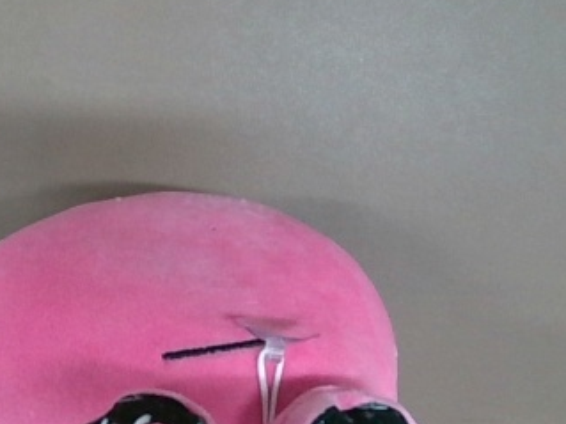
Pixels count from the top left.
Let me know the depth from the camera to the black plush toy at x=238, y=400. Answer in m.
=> Black plush toy not visible
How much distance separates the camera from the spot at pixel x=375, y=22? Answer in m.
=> Approx. 0.333 m
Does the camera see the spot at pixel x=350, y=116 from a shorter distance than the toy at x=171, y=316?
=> No
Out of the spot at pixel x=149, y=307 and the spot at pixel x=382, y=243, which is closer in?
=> The spot at pixel x=149, y=307
